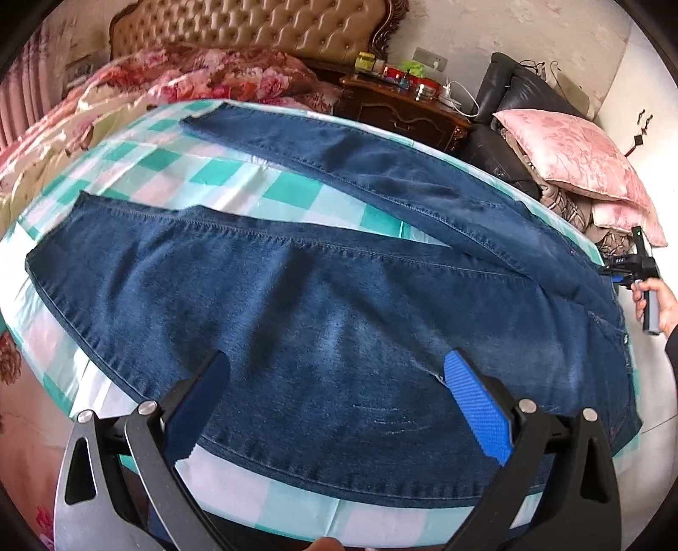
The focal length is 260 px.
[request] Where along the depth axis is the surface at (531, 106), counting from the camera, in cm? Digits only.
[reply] 66.4
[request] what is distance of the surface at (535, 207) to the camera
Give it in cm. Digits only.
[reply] 41.1
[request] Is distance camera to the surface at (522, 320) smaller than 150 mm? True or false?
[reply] False
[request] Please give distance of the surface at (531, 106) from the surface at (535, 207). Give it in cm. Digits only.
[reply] 71.8
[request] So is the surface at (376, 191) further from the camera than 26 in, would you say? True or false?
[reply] False
